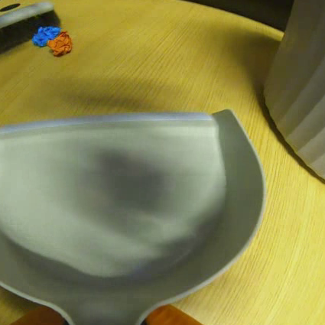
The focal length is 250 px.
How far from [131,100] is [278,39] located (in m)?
0.315

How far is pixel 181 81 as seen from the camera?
0.786 ft

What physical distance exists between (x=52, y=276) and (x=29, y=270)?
0.050 feet

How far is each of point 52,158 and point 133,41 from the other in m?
0.210

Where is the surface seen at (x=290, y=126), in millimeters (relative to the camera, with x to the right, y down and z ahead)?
(116, -38, 195)

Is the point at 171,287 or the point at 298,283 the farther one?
the point at 298,283

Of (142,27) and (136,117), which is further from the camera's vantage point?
(142,27)

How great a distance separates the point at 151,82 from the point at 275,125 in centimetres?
13.1

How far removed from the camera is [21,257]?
122 mm

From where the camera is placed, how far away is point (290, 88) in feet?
0.585

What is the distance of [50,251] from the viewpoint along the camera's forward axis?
0.428ft

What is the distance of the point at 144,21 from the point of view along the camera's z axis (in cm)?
30.4

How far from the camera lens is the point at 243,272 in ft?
0.507

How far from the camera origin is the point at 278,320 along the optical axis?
5.37 inches

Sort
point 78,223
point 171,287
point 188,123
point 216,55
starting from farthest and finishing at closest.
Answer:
point 216,55 > point 188,123 > point 78,223 > point 171,287

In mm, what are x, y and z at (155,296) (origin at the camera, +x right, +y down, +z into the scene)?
(0, 74, 104)

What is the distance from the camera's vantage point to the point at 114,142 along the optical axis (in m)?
0.170
